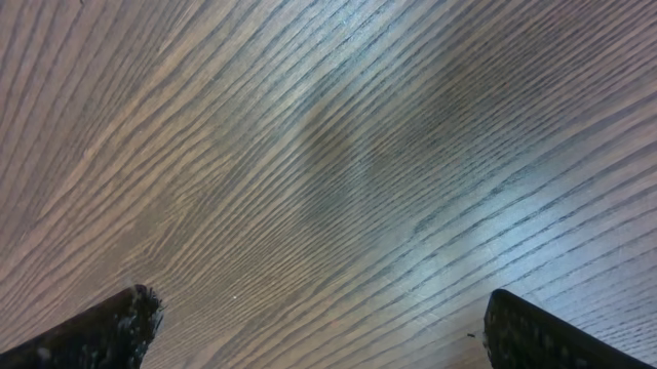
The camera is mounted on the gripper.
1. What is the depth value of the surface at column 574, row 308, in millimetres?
192 mm
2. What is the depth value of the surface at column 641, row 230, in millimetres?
168 mm
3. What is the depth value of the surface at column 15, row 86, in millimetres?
213 mm
